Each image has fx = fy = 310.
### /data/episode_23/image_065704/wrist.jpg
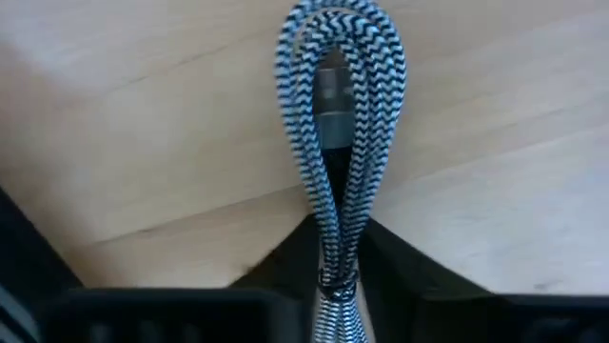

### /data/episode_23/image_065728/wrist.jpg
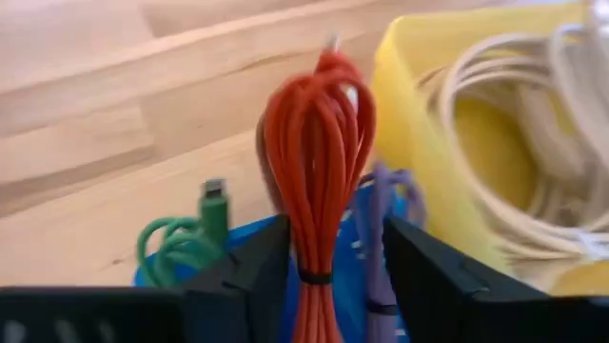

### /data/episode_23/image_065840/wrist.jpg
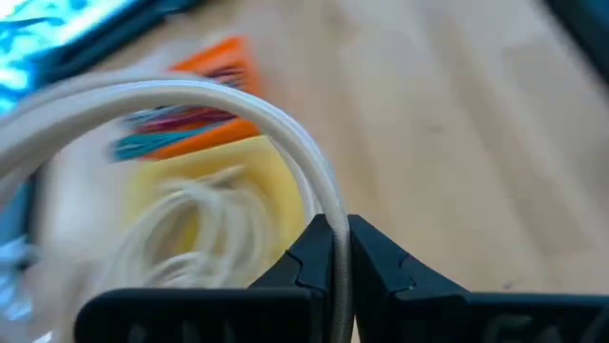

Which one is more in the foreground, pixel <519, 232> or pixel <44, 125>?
pixel <44, 125>

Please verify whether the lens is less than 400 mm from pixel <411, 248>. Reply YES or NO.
YES

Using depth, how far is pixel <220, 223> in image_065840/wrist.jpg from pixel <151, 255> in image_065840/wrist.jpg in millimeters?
89 mm

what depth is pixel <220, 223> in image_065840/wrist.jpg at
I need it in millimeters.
275 mm

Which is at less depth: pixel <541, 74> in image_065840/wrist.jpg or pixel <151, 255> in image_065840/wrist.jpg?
pixel <541, 74> in image_065840/wrist.jpg

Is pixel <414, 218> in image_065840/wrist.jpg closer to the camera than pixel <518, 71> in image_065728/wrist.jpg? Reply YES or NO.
NO

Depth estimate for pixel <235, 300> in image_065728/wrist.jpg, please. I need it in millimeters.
52 mm

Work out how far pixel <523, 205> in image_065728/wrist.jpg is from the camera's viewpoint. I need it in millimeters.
214 mm

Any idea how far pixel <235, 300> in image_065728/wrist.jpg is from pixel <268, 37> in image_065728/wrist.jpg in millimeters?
228 mm

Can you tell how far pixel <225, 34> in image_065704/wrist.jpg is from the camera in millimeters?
84 mm

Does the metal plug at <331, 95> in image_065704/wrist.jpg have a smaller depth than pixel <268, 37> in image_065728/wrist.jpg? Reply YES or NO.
YES

